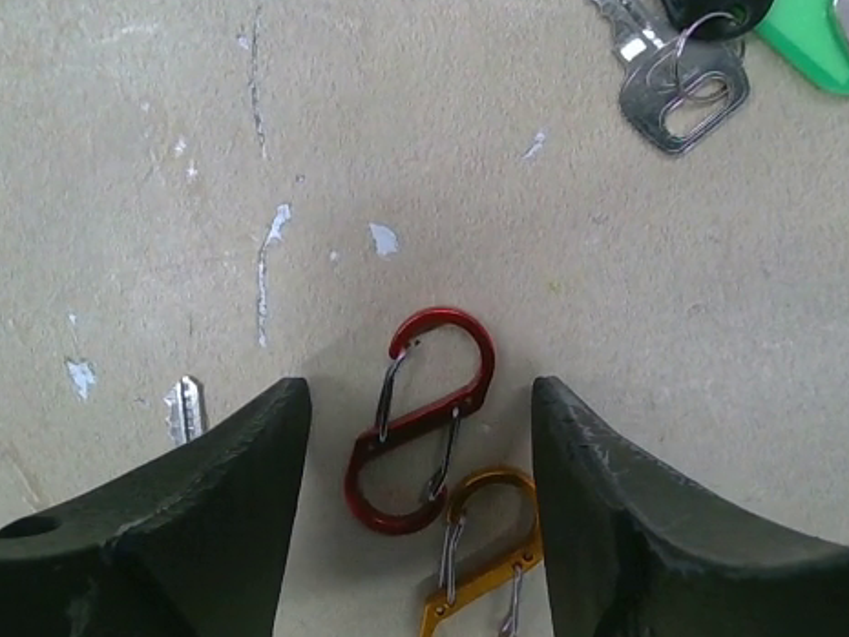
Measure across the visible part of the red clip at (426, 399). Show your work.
Real size ≈ 5.1 cm
Edge pixels: (378, 529), (460, 311)
Size in the image = √((460 - 378)² + (529 - 311)²) = 233 px
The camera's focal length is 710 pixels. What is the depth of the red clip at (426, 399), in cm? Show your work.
Distance from the camera = focal length · real size / size in the image = 710 · 5.1 / 233 = 15.5 cm
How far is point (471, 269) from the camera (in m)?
0.150
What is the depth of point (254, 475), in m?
0.105
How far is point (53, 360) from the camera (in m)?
0.150
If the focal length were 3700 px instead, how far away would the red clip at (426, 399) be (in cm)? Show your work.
Distance from the camera = focal length · real size / size in the image = 3700 · 5.1 / 233 = 81.0 cm
